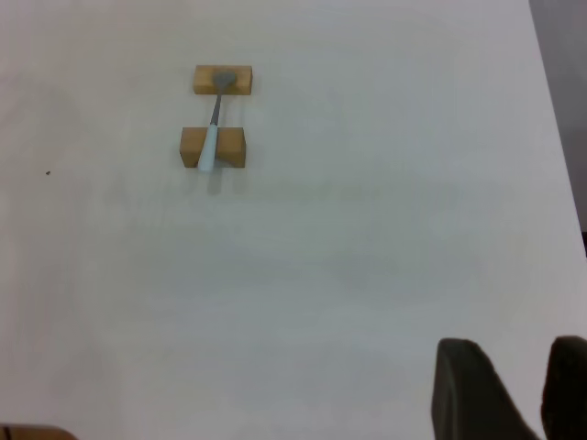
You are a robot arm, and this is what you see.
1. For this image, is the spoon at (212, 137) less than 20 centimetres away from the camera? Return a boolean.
false
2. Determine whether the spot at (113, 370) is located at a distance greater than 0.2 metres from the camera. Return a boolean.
true
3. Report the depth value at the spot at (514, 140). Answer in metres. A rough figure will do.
0.58 metres
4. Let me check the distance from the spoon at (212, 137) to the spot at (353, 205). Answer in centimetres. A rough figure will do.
15 centimetres
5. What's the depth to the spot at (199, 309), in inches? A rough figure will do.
19 inches
